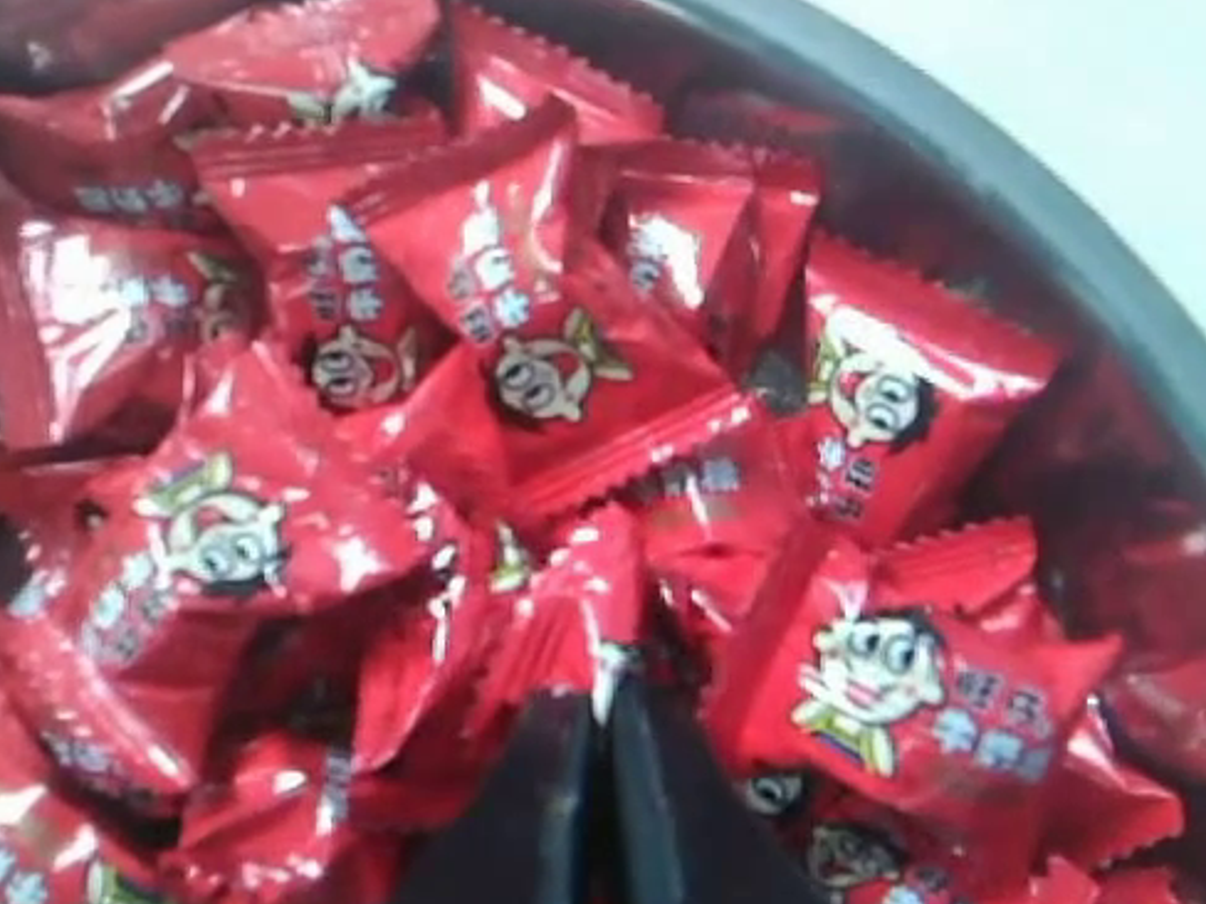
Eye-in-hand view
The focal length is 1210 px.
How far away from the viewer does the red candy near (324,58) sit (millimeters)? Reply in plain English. In this image, the depth of the red candy near (324,58) is roughly 140 mm.
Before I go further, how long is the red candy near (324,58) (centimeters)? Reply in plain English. The longest side of the red candy near (324,58) is approximately 2.9 cm.
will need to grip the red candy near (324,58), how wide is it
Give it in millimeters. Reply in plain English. For the red candy near (324,58), the width is 14 mm.
